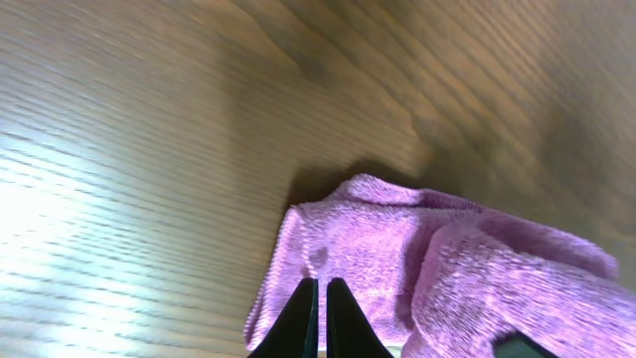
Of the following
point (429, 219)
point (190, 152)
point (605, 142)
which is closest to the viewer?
point (190, 152)

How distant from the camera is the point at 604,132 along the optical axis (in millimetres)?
296

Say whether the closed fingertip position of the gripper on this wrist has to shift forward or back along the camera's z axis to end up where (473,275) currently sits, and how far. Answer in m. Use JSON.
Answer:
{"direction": "forward", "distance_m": 0.047}

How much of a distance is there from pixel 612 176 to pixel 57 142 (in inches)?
17.64

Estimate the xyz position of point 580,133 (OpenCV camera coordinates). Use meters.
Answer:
(0.230, -0.041, 0.282)

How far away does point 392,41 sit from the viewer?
0.186 m

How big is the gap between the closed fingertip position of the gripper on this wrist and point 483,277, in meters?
0.084

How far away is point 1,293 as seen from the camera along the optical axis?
14.2cm

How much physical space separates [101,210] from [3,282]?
0.163ft

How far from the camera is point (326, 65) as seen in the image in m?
0.174

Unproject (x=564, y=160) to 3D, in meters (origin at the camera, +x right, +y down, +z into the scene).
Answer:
(0.217, -0.017, 0.284)

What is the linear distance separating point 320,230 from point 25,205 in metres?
0.130

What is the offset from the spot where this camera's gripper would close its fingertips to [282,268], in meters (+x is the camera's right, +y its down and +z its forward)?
(-0.019, 0.014, 0.077)

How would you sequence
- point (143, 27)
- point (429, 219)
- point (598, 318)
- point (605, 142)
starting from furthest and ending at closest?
1. point (605, 142)
2. point (429, 219)
3. point (143, 27)
4. point (598, 318)

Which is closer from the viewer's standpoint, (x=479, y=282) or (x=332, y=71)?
(x=479, y=282)

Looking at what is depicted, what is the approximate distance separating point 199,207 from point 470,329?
0.141m

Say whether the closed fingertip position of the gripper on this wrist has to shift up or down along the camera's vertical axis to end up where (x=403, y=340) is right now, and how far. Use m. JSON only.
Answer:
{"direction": "down", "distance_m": 0.065}

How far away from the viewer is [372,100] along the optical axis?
0.626ft

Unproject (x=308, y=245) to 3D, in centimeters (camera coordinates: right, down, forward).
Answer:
(-0.6, 3.3, 16.4)

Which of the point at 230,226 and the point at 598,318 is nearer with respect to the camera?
the point at 598,318

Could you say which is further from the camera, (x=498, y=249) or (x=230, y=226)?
(x=230, y=226)

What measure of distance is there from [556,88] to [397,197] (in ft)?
0.562

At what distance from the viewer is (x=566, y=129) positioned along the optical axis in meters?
0.273

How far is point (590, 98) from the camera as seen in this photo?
275 mm

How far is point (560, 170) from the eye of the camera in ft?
0.934

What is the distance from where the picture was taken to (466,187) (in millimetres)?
242

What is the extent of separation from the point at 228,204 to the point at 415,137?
4.92 inches
